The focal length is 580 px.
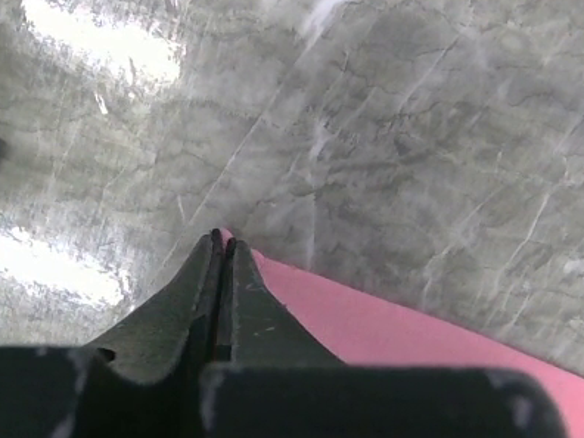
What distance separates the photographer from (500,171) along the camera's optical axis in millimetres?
157

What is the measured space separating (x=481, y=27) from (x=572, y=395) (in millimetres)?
108

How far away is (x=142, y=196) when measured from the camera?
14.9 centimetres

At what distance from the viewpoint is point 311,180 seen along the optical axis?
152mm

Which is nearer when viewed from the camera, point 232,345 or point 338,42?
point 232,345

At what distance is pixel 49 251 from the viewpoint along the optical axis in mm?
149

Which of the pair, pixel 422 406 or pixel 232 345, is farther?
pixel 232 345

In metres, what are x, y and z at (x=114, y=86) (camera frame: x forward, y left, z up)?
(0.141, 0.045, 0.034)

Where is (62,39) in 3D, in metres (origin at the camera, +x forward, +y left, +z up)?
(0.137, 0.057, 0.045)

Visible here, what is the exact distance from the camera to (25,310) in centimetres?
15.2

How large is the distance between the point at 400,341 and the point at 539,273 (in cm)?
4.3

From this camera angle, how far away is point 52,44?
137 millimetres

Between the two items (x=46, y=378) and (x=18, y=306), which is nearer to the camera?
(x=46, y=378)

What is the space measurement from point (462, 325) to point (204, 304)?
0.304 ft

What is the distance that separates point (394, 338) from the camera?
6.48 inches

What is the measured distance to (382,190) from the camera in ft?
0.51

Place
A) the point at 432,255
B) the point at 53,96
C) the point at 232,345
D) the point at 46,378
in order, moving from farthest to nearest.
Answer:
1. the point at 432,255
2. the point at 53,96
3. the point at 232,345
4. the point at 46,378

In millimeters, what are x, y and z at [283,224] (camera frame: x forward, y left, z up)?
(154, 2, -1)

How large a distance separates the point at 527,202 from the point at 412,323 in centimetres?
4.5

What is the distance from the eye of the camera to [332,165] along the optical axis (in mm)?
152

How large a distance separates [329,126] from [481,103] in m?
0.04

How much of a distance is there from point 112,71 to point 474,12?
9.3 cm

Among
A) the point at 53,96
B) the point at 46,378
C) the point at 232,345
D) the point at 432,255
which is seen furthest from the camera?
the point at 432,255
